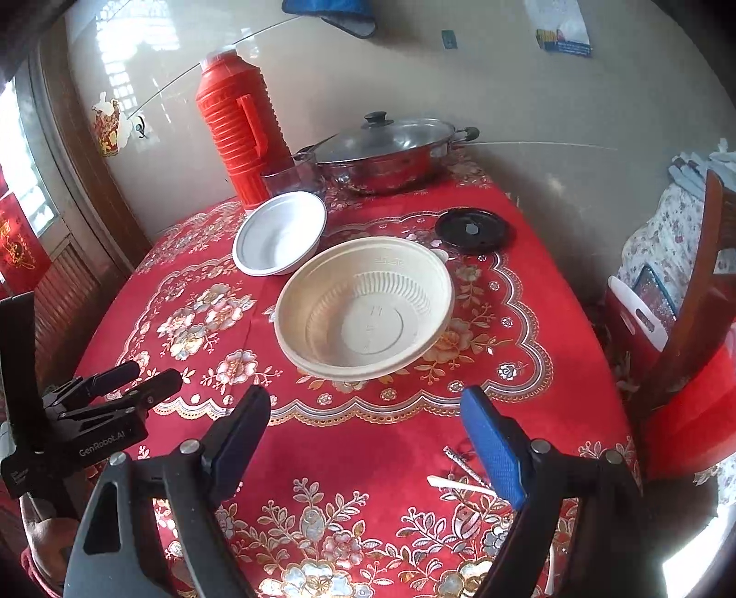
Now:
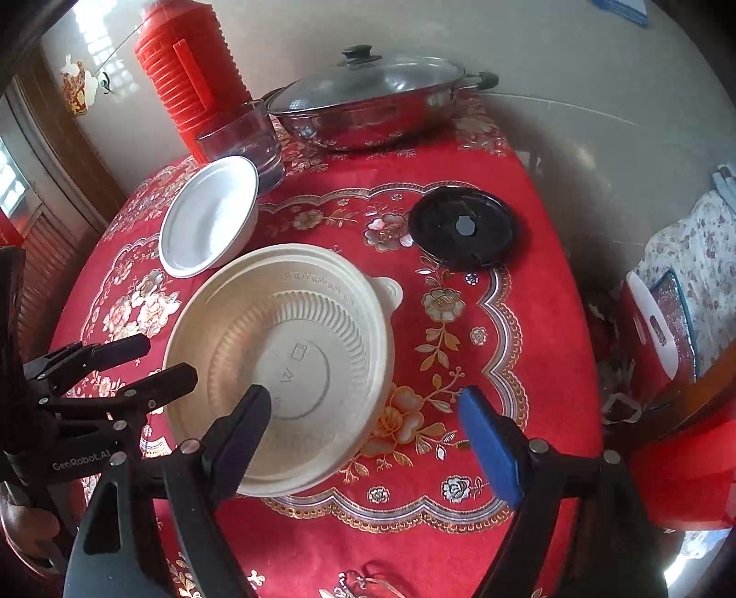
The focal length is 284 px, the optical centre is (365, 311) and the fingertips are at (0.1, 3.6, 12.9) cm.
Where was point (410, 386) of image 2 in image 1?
[458, 317]
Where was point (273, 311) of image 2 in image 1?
[350, 289]
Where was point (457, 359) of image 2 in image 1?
[484, 299]
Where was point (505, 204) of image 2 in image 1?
[496, 215]
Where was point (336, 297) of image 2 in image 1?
[401, 271]
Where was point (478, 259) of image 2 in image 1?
[484, 243]
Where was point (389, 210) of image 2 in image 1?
[418, 228]
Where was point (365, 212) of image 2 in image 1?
[400, 231]
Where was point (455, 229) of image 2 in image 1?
[465, 232]
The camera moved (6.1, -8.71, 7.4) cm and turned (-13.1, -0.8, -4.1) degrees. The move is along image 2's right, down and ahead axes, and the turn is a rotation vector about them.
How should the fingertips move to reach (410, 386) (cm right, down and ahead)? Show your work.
Same point in image 1: (458, 317)
Lens distortion: small
Corrected for the turn = (458, 317) rotated by (13.1, 0.8, 4.1) degrees = (466, 258)
Disparity in y = 258 - 386 = -128 px
Pixels from centre = 258 - 311 = -53 px
Depth = (focal length * move down - pixels from centre * move ahead) / disparity = (284 * (-8.71) - (-53) * 7.4) / (-128) = (-2473.64 - (-392.2)) / (-128) = -2081.44 / (-128) = 16.3 cm
Right of the camera ≈ 2.7 cm
Down from the camera ≈ 4.4 cm
Offset = (right, down, depth) - fingertips = (2.7, 4.4, 16.3) - (0.1, 3.6, 12.9) = (2.6, 0.8, 3.4) cm
Between the fingers? no
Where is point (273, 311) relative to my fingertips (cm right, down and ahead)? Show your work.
Same point in image 1: (350, 289)
Lens distortion: small
Corrected for the turn = (350, 289) rotated by (13.1, 0.8, 4.1) degrees = (357, 220)
Disparity in y = 220 - 311 = -91 px
Pixels from centre = 220 - 311 = -91 px
Depth = (focal length * move down - pixels from centre * move ahead) / disparity = (284 * (-8.71) - (-91) * 7.4) / (-91) = (-2473.64 - (-673.4)) / (-91) = -1800.24 / (-91) = 19.8 cm
Right of the camera ≈ -6.7 cm
Down from the camera ≈ 0.0 cm
Offset = (right, down, depth) - fingertips = (-6.7, 0.0, 19.8) - (0.1, 3.6, 12.9) = (-6.8, -3.6, 6.9) cm
Between the fingers? no
